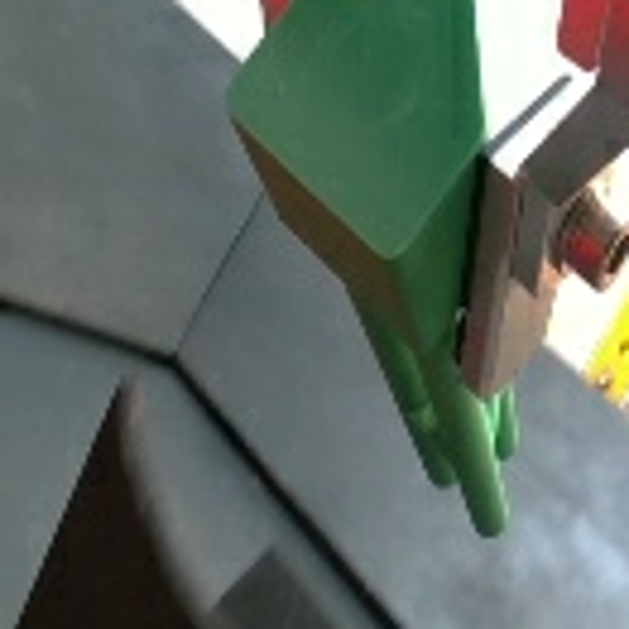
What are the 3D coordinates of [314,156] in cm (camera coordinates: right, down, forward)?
(0.0, -1.8, 11.8)

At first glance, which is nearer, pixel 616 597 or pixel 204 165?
pixel 616 597

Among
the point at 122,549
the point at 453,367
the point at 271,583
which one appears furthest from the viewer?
the point at 271,583

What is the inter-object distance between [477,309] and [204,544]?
10.20 inches

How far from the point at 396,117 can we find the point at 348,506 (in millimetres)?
337

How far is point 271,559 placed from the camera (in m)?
0.29

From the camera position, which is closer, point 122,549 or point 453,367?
point 453,367

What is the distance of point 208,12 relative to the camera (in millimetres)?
934

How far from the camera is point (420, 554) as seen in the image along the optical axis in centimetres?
41.4

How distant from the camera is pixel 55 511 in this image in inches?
11.72

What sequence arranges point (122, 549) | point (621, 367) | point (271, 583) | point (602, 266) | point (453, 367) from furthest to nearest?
point (621, 367), point (271, 583), point (122, 549), point (453, 367), point (602, 266)

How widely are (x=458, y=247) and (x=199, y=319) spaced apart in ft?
1.42

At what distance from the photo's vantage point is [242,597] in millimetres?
282

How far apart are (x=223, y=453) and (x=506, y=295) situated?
359mm

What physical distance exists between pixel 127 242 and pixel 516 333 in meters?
0.40

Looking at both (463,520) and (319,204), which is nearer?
(319,204)

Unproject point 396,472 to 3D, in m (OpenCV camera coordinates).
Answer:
(0.050, 0.072, 0.448)

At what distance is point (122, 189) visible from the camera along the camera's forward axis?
49.3cm

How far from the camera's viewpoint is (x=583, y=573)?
0.40 metres

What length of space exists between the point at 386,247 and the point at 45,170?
0.38 meters

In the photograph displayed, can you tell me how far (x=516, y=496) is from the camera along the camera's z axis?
1.423 feet

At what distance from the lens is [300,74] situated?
0.12 m

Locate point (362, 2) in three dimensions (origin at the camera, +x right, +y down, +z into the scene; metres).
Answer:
(0.008, -0.037, 0.125)
